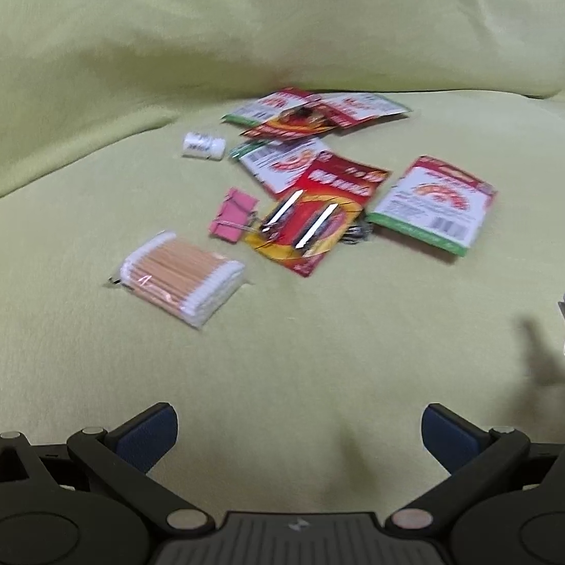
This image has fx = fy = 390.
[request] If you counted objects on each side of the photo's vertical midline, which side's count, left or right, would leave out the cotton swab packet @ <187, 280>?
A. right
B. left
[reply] A.
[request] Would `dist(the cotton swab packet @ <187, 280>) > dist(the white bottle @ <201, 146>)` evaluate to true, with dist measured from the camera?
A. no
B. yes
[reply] A.
